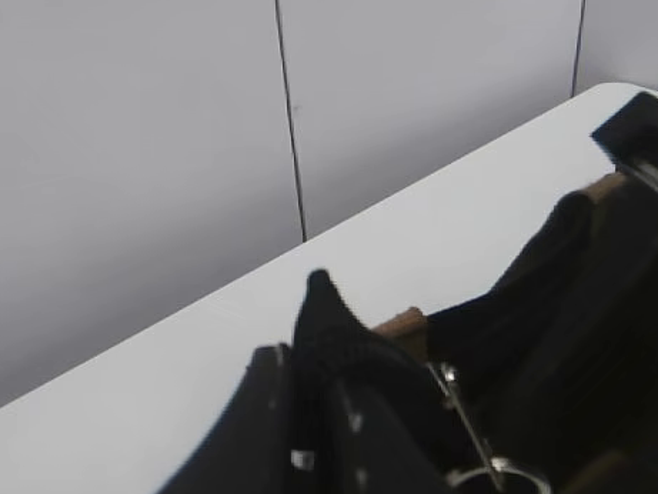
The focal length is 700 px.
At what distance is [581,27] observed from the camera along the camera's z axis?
2.903ft

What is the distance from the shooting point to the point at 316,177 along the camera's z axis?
711 mm

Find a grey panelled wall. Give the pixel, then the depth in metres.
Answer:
(92, 106), 0.524 metres

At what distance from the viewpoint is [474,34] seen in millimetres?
768

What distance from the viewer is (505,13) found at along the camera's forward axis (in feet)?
2.575

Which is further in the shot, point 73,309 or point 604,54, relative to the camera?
point 604,54

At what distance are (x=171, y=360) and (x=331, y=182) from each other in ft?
0.922

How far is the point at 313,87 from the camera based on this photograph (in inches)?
25.84

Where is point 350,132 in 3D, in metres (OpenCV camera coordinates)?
(0.022, -0.118, 0.713)

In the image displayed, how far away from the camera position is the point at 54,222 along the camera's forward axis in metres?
0.547

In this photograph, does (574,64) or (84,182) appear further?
(574,64)

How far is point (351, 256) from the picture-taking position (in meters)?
0.612

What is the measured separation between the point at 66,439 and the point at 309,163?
348 mm

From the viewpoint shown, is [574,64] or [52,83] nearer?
[52,83]

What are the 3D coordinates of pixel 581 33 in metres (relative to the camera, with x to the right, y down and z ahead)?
(0.316, -0.268, 0.888)

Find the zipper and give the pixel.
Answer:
[467,413]

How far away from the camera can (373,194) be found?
0.778 metres

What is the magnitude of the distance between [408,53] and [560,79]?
28.6 cm

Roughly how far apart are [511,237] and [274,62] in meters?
0.257
